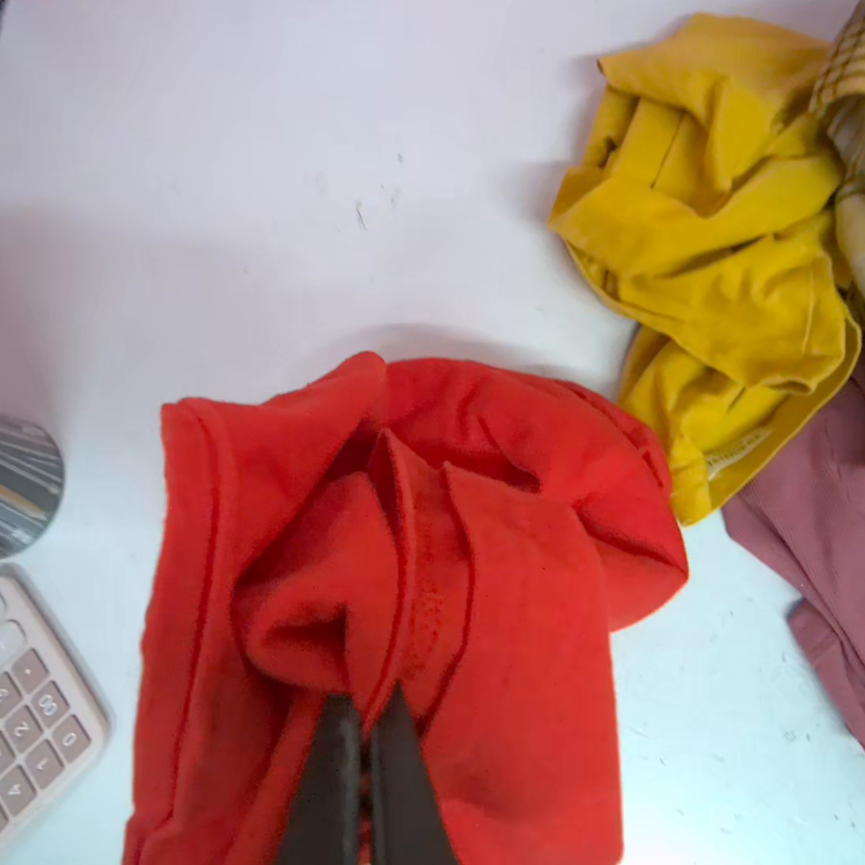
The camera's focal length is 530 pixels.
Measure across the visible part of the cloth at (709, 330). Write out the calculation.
Actual span ≈ 27.3 cm
Opposite edges: (677, 31), (728, 494)
Span in pixels = √((728 − 677)² + (494 − 31)²) = 466 px
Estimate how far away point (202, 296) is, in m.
0.37
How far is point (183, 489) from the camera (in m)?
0.09
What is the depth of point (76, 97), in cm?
41.8
